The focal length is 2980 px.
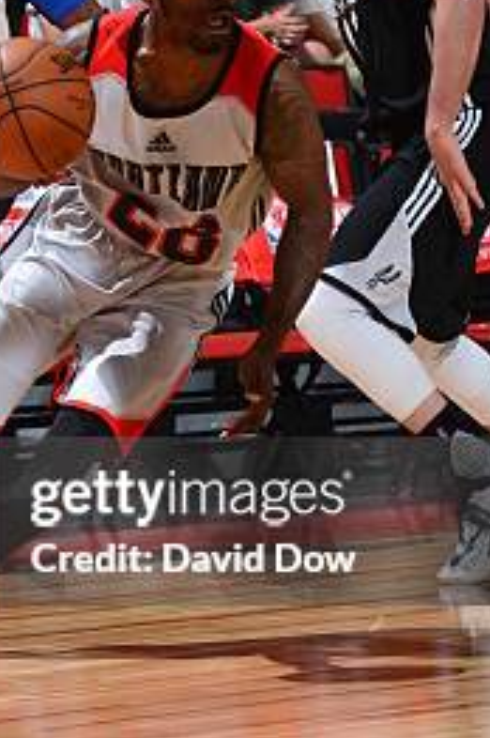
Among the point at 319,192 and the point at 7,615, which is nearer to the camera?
the point at 319,192

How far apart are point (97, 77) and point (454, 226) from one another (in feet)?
3.56

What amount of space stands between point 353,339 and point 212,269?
777mm

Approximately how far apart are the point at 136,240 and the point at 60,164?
328mm

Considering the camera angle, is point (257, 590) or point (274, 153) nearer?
point (274, 153)

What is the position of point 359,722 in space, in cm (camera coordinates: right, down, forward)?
(18, 56, 478)

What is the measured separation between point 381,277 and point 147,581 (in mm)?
1142

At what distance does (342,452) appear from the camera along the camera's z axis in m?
8.57

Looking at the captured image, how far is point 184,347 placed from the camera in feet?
18.1

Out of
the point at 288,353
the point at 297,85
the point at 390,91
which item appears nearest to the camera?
the point at 297,85

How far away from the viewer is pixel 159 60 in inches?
206

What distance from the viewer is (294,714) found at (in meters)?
4.90

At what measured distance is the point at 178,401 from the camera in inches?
335

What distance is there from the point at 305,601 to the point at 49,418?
218cm

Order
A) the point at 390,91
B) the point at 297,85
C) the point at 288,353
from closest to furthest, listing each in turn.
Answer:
the point at 297,85 < the point at 390,91 < the point at 288,353

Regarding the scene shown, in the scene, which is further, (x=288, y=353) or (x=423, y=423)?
(x=288, y=353)

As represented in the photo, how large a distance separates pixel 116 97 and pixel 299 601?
158cm

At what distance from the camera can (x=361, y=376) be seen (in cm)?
622

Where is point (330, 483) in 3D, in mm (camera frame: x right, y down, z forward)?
(242, 322, 8468)

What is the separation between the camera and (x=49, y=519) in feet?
23.1

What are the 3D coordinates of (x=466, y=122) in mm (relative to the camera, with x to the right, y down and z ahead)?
(462, -515, 6232)

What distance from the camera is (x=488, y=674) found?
5.22m

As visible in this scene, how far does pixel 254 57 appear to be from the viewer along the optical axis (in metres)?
5.27
